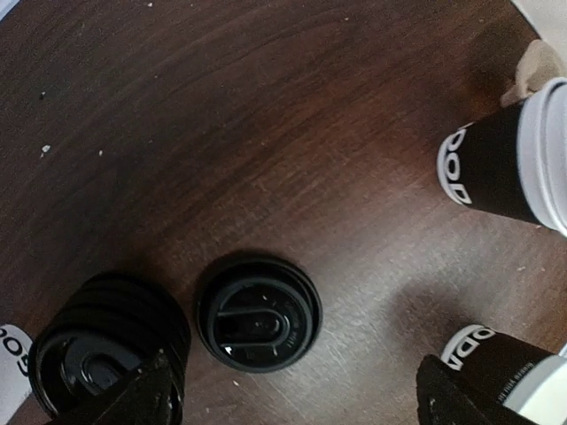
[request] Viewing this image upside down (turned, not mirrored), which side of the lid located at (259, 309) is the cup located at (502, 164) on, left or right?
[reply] left
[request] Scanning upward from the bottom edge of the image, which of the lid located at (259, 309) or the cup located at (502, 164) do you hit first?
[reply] the lid
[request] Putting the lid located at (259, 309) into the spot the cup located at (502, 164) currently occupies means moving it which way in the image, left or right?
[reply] right
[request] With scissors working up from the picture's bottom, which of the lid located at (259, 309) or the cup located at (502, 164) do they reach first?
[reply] the lid
